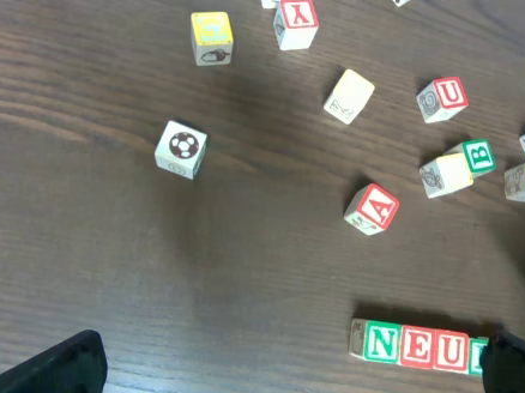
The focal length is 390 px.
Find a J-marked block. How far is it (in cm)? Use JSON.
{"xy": [374, 205], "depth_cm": 31.6}
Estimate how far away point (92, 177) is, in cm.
29.9
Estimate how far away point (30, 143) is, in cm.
29.4
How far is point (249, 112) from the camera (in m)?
0.341
